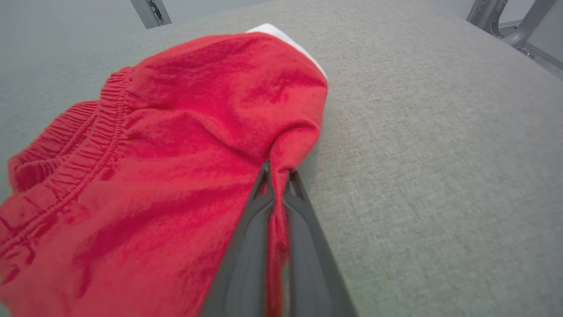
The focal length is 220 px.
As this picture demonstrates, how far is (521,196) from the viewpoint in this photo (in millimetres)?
99

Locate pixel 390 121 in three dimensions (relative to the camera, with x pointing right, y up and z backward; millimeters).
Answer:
(69, 21, -134)

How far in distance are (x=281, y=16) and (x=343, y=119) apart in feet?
0.539

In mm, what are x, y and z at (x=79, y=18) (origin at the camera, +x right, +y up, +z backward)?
(-514, 352, -519)

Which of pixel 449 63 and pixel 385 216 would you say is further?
pixel 449 63

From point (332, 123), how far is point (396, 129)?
38 mm

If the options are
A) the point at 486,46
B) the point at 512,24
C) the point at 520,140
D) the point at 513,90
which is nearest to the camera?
the point at 520,140

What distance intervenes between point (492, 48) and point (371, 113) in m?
0.140

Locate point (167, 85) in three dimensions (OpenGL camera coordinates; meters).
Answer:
(-0.073, 0.045, -0.137)

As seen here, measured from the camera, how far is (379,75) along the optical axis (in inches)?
6.39

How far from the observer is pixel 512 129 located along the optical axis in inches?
4.87

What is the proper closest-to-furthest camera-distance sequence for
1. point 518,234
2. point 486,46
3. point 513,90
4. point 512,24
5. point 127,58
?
1. point 518,234
2. point 513,90
3. point 486,46
4. point 127,58
5. point 512,24

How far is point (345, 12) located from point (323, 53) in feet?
0.280

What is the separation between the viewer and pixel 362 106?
0.480 ft

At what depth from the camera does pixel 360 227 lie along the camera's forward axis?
0.099 m

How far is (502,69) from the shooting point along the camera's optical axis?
156 millimetres

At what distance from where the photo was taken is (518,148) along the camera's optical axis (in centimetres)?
11.6

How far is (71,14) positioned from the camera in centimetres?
50.8

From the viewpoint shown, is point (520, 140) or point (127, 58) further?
point (127, 58)

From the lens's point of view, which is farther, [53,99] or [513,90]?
[53,99]

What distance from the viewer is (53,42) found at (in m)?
0.539

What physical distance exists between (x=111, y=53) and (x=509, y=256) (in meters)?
0.357

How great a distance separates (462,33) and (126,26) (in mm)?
731
